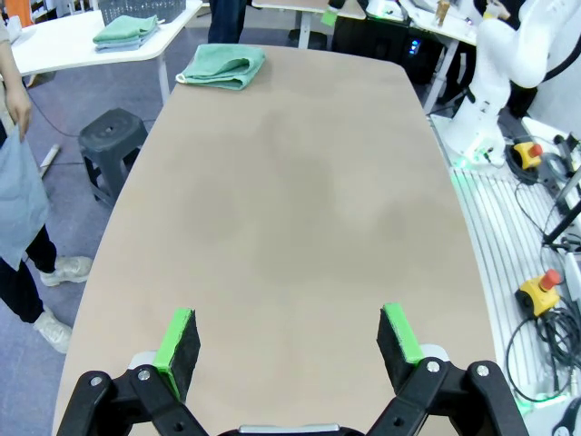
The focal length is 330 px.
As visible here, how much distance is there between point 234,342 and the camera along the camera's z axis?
0.38 metres

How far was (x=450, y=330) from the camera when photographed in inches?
16.10

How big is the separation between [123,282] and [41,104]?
103.92 inches

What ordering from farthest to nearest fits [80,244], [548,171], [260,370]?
[80,244], [548,171], [260,370]

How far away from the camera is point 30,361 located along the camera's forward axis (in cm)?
102.0

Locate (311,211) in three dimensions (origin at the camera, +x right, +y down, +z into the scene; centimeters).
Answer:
(3.6, -2.1, 50.9)

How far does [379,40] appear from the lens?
2.14 m

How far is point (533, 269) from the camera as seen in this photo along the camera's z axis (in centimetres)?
64.9

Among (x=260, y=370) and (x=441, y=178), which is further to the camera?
(x=441, y=178)

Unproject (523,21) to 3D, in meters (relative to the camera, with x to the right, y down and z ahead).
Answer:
(0.489, -0.423, 0.460)

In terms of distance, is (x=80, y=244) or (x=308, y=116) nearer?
(x=308, y=116)

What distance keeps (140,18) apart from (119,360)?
1146 millimetres

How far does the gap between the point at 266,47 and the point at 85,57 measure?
0.58m

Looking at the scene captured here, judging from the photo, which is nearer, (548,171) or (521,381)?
(521,381)

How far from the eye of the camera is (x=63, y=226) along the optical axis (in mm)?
1432

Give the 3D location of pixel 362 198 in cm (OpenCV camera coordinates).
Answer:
(12.3, -4.3, 53.4)

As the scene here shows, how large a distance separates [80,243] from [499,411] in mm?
1706

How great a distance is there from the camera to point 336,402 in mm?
346

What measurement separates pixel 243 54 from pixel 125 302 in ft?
2.10

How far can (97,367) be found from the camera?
334mm

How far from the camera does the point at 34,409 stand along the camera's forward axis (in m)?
0.90

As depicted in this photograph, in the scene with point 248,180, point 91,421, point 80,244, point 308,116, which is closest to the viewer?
point 91,421

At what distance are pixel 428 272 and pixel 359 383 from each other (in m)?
0.20
